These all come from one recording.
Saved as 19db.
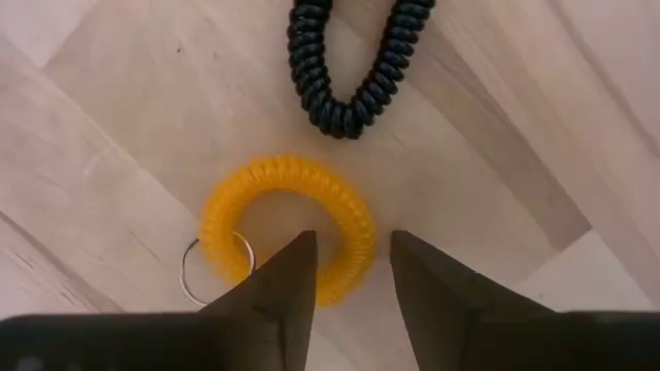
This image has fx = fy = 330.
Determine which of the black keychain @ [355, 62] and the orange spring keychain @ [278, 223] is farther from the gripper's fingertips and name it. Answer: the black keychain
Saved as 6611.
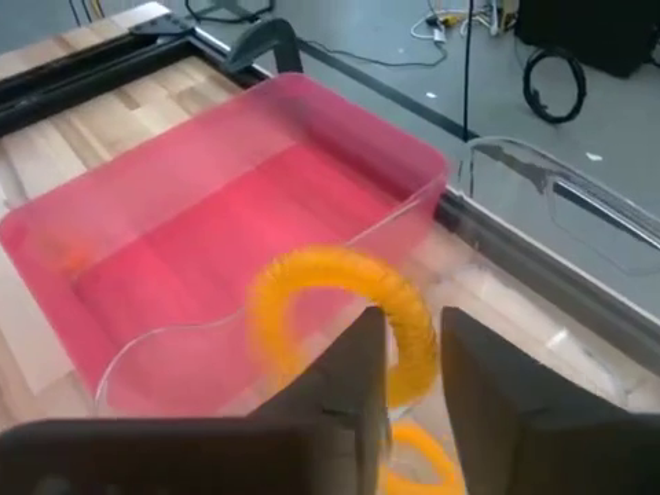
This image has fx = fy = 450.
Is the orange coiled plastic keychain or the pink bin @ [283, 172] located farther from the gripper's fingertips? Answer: the pink bin
